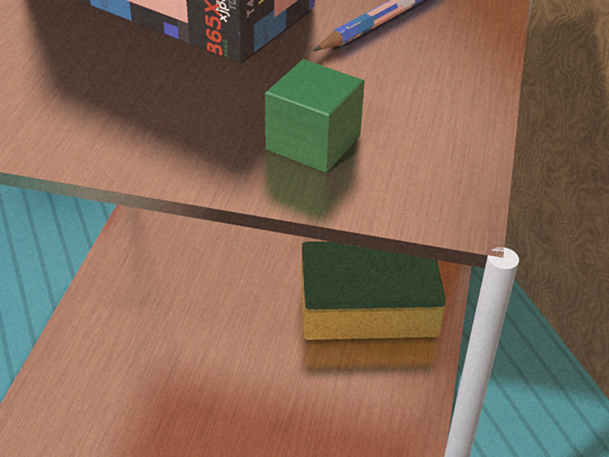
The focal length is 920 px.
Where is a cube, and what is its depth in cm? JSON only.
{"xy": [314, 114], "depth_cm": 34.0}
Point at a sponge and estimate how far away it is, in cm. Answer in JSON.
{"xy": [368, 293], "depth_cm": 58.3}
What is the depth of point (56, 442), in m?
0.539
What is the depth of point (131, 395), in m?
0.565
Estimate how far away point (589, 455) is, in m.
0.547
